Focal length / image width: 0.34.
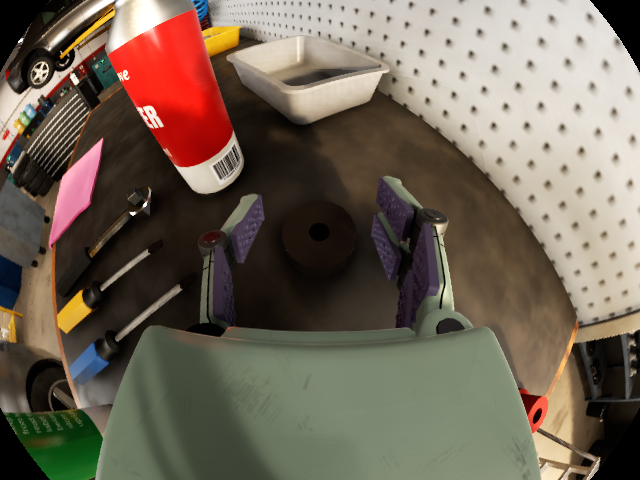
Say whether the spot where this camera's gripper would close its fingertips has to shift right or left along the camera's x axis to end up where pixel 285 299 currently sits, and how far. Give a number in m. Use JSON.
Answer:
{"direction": "left", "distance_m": 0.025}

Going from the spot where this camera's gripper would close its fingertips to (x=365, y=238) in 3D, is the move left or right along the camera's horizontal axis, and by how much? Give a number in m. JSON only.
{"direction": "right", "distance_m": 0.038}

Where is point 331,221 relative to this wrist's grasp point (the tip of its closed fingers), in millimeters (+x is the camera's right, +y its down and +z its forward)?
(9, 1, 23)

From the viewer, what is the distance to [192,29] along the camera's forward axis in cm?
6.8

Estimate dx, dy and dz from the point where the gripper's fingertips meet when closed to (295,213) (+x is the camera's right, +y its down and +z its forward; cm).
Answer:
(-1.7, -0.5, 2.5)

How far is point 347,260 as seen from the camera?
0.161 meters

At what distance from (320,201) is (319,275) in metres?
0.054

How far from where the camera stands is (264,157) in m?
0.212

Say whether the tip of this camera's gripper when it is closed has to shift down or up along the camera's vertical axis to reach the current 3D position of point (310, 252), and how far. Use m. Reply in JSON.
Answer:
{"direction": "down", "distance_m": 0.022}

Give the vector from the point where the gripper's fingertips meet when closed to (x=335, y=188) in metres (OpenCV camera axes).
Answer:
(0.015, -0.033, 0.066)

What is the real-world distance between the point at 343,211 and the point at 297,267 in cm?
5.3

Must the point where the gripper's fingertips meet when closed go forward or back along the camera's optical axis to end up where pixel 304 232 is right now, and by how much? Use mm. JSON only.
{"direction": "forward", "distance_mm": 19}

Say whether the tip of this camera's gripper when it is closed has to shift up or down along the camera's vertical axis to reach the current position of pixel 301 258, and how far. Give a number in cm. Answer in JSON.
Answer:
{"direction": "down", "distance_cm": 2.6}

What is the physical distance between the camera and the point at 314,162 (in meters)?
0.208

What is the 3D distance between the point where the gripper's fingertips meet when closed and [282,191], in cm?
7.9

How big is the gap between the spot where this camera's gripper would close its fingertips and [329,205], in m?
0.031

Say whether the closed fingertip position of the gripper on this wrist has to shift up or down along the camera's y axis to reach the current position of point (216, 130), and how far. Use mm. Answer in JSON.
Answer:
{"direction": "up", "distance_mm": 69}

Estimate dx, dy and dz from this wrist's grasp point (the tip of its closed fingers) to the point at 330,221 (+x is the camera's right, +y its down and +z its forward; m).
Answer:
(0.008, 0.001, 0.023)

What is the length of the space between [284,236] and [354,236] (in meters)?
0.048

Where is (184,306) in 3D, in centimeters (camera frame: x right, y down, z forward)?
(-11.3, 5.5, 15.1)
